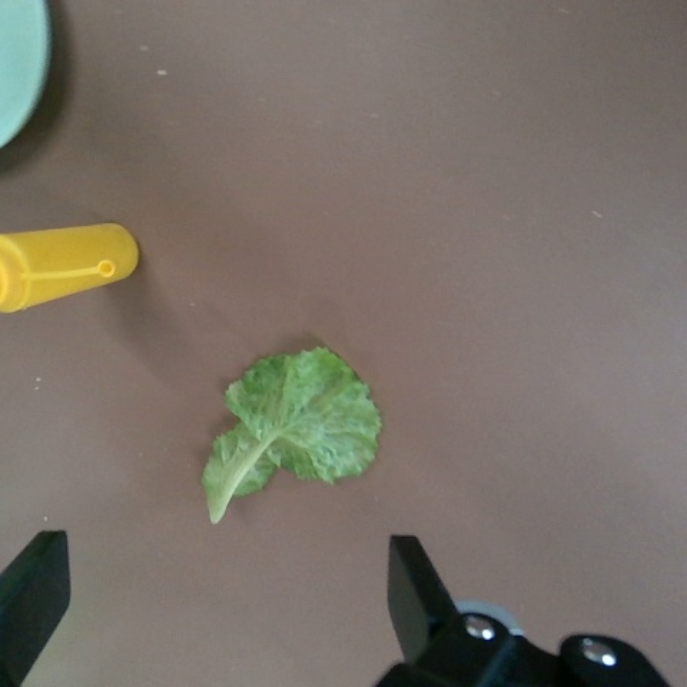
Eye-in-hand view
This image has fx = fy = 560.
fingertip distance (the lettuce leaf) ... 27.5 cm.
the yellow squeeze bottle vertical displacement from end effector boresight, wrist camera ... Up by 8.5 cm.
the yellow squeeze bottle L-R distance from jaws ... Left by 12.3 cm.
